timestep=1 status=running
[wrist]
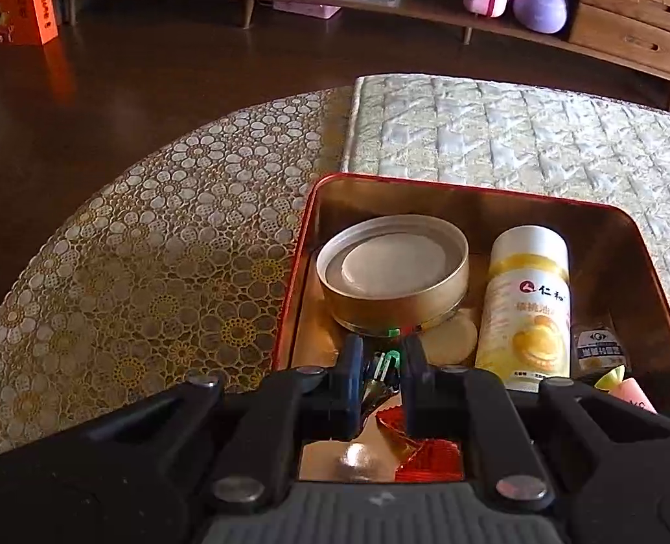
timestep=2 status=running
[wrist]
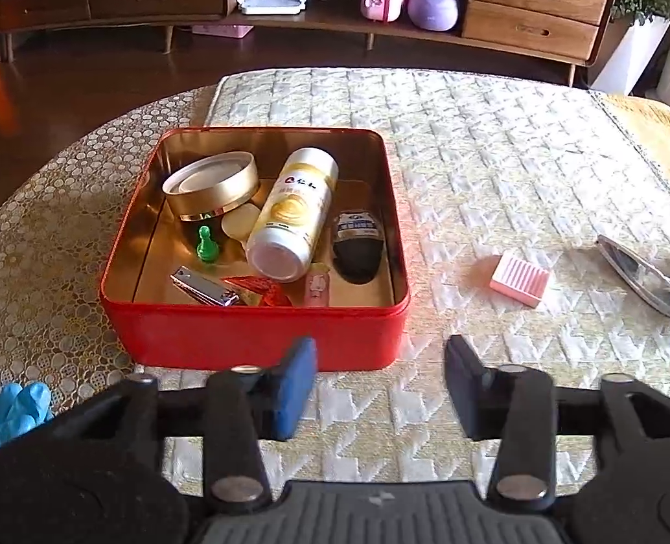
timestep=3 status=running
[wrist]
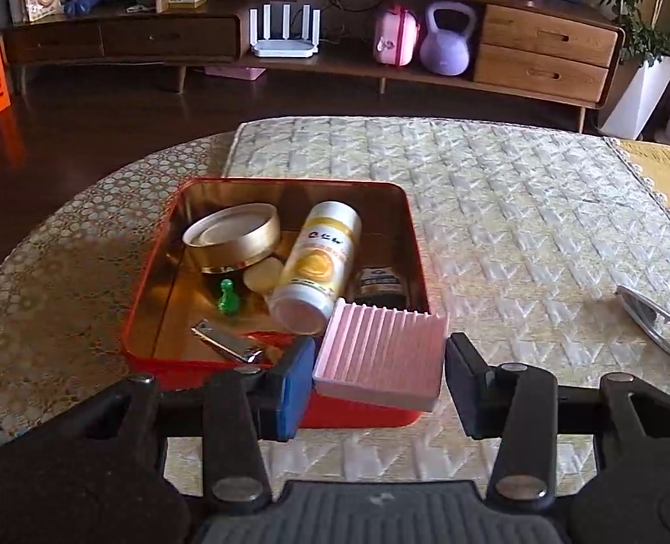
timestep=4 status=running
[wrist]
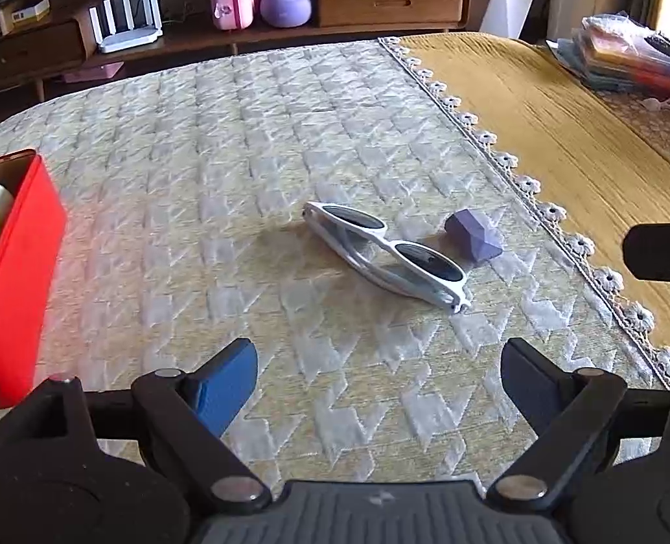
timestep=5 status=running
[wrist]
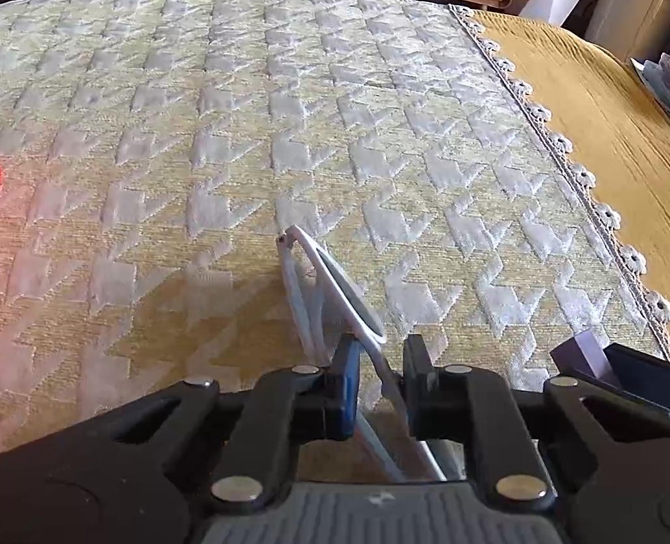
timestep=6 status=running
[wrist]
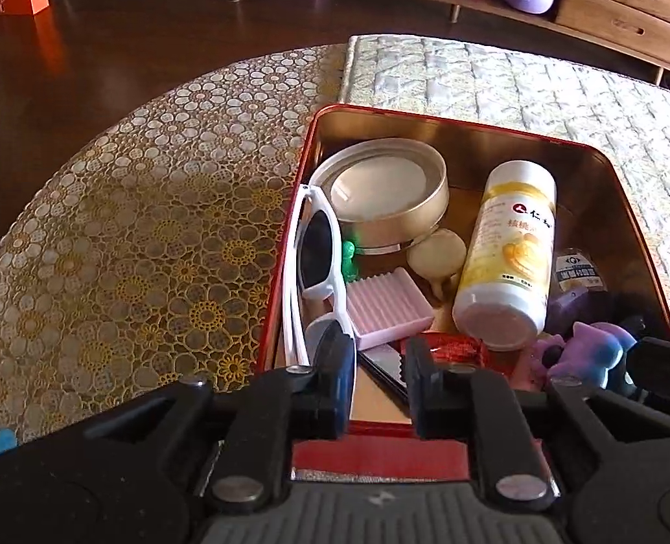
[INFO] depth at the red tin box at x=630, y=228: 8.9 inches.
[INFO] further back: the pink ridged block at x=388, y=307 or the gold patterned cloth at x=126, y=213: The gold patterned cloth.
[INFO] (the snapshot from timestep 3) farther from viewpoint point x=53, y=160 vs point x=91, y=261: Point x=53, y=160.
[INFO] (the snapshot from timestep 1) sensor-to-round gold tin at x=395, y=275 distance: 8.8 inches.
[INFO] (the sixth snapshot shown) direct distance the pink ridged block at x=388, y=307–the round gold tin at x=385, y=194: 2.3 inches.
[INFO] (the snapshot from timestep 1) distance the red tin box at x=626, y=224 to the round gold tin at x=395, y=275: 5.3 inches.
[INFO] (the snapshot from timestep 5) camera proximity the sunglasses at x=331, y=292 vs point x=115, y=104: The sunglasses at x=331, y=292.
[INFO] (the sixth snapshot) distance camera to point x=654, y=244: 11.7 inches.
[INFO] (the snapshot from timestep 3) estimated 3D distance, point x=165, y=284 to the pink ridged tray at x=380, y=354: 9.2 inches.
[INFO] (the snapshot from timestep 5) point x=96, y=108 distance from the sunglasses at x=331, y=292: 7.8 inches.
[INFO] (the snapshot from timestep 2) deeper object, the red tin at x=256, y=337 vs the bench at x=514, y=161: The bench.
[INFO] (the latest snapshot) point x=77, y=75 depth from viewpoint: 48.0 inches.
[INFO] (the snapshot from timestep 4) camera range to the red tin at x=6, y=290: 9.1 inches.
